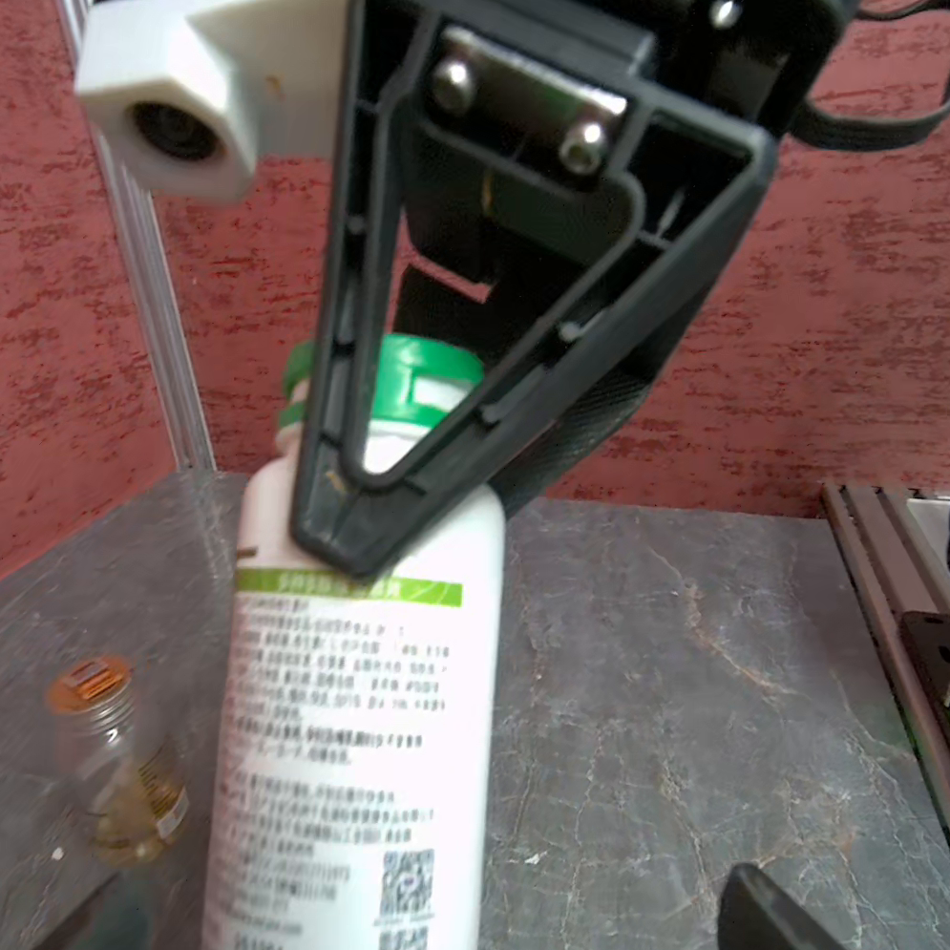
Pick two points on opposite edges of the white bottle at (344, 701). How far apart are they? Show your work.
Actual span ≈ 4.4 cm
Edge pixels: (227, 693), (491, 713)
Apparent span = √((491 - 227)² + (713 - 693)²) = 265 px
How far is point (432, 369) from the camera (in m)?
0.111
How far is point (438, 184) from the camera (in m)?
0.108
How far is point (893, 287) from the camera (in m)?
0.538
